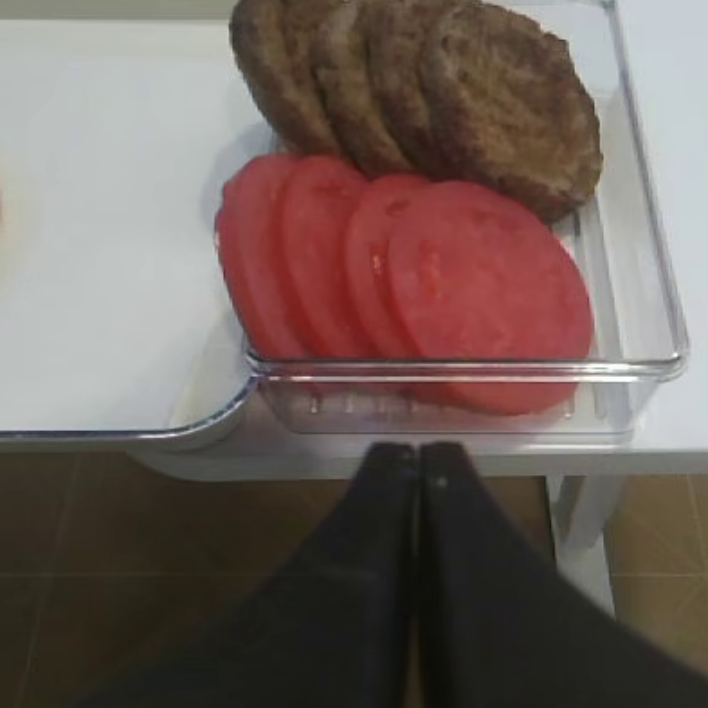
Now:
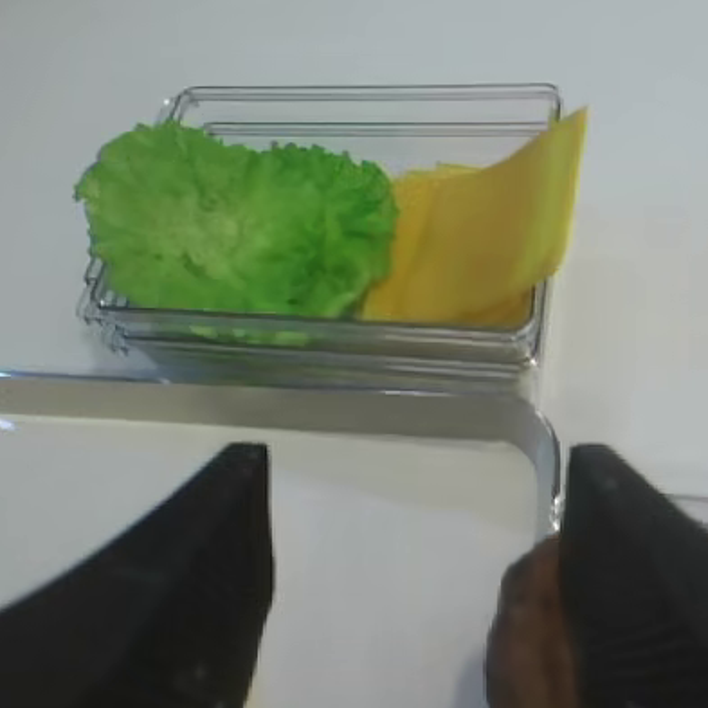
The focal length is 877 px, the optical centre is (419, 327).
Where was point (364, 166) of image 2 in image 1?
out of view
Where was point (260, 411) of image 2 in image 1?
out of view
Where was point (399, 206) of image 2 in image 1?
out of view
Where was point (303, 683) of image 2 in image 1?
[70, 176]
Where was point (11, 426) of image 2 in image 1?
out of view
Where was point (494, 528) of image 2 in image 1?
hidden
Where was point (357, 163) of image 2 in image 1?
out of view
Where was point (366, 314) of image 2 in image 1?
out of view
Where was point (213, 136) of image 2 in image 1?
out of view
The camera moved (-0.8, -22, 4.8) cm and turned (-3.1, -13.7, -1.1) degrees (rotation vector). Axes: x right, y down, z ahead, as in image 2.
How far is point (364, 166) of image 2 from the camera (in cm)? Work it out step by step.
In image 1: out of view, so can't triangulate
Depth by eye ≈ 42.6 cm
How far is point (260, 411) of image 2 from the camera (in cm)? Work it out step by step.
In image 1: out of view, so can't triangulate
Depth by eye ≈ 39.5 cm
